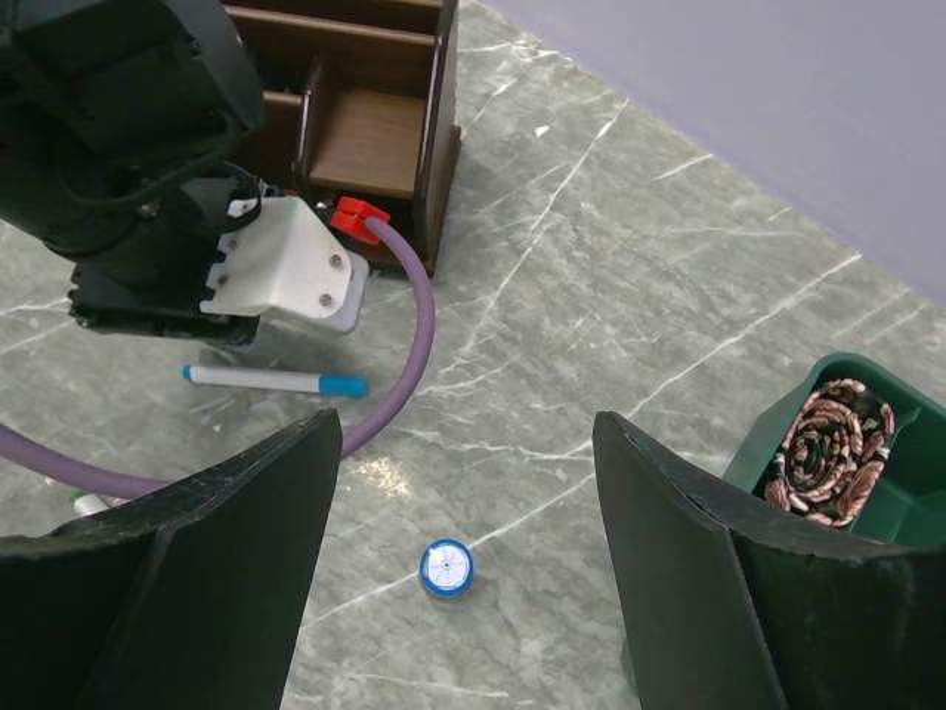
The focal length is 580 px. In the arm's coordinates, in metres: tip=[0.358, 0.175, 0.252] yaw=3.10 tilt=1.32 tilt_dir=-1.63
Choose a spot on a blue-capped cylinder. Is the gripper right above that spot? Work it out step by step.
Blue-capped cylinder: pixel (447, 565)
Going straight down, the gripper lands at: (454, 545)
Error right in the image: about -0.003 m
Error up in the image: about -0.018 m
Image right, in the arm's axes = (cos(yaw), sin(yaw)) = (cos(3.10), sin(3.10)) = (-0.999, 0.042)
Image up, in the arm's axes = (-sin(yaw), cos(yaw)) = (-0.042, -0.999)
Move = error right * image right + error up * image up = -0.003 * (-0.999, 0.042) + (-0.018) * (-0.042, -0.999) = (0.004, 0.018) m
Target = tip + move = (0.358, 0.175) + (0.004, 0.018) = (0.362, 0.193) m
Distance to move = sqrt(0.004^2 + 0.018^2) = 0.018 m
Lined up (within 0.02 m)? 0.018 < 0.02, so yes
